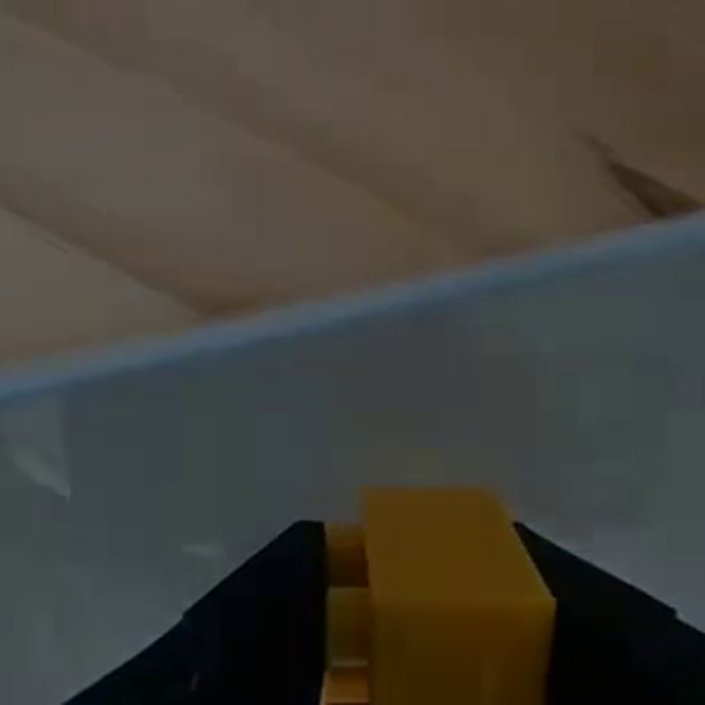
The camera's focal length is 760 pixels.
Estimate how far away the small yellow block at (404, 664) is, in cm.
7.9
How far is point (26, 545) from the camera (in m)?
0.133
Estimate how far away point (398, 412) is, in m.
0.125
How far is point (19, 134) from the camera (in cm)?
11.7
